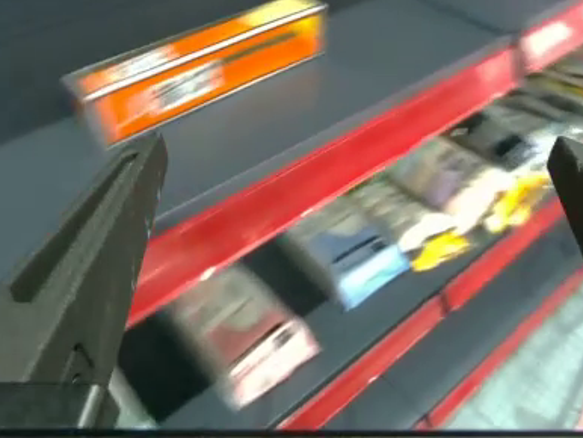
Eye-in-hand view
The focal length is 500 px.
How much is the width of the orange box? 2.0 inches.
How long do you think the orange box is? 7.7 inches.
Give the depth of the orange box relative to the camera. 13.3 inches.
